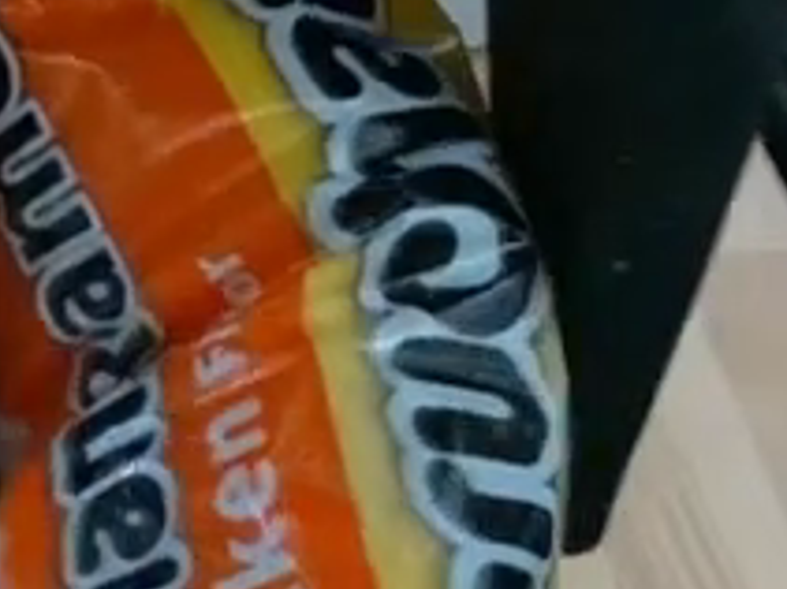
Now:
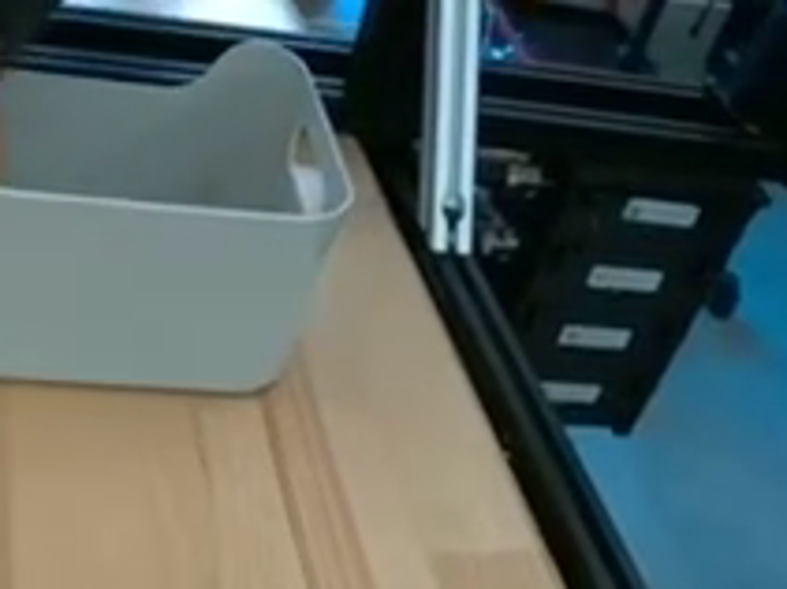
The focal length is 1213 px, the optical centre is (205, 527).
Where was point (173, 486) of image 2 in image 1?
hidden
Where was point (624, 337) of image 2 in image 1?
out of view
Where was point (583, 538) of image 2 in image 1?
out of view
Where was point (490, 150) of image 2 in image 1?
out of view
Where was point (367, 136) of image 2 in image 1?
out of view
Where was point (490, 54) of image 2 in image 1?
out of view
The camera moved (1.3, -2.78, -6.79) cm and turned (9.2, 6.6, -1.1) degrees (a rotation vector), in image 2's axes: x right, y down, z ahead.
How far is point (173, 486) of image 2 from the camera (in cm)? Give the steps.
In image 1: hidden, so can't triangulate
Estimated depth ~ 42.0 cm
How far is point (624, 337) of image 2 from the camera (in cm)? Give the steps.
In image 1: out of view, so can't triangulate
Estimated depth ~ 74.6 cm
